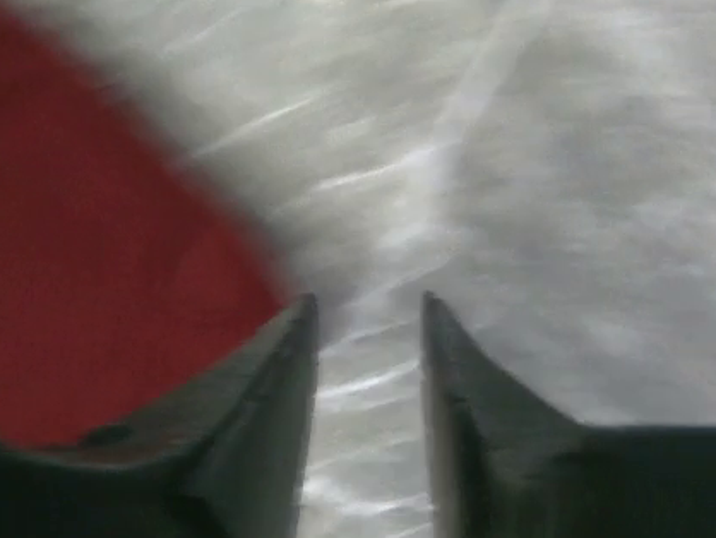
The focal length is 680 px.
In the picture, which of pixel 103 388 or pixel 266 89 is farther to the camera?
pixel 103 388

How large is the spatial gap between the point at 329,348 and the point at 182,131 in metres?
0.076

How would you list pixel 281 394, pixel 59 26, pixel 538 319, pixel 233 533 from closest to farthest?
1. pixel 233 533
2. pixel 281 394
3. pixel 59 26
4. pixel 538 319

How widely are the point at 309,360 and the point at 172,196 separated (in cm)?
7.6

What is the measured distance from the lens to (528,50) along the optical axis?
175 millimetres

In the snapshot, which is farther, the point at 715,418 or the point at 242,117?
the point at 715,418

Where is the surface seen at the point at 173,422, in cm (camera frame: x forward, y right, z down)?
(8.3, -2.2, 1.8)

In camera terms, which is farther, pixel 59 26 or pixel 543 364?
pixel 543 364

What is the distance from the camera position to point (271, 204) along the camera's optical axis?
192mm

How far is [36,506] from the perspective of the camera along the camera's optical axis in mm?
42

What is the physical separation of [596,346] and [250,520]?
145mm

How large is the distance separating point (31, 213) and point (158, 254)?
0.037 m

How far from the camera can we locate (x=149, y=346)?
201 millimetres

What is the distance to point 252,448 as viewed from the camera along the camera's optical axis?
0.084 m

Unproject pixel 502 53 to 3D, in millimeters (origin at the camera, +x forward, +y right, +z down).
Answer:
(176, 39, -58)

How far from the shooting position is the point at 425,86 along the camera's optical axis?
17.9 centimetres

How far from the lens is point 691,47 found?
0.172m

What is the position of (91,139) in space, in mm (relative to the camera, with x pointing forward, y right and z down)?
(183, -71, -35)

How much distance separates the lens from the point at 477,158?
0.185 m

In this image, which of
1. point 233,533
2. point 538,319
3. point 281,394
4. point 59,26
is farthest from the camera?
point 538,319

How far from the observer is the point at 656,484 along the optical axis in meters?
0.032
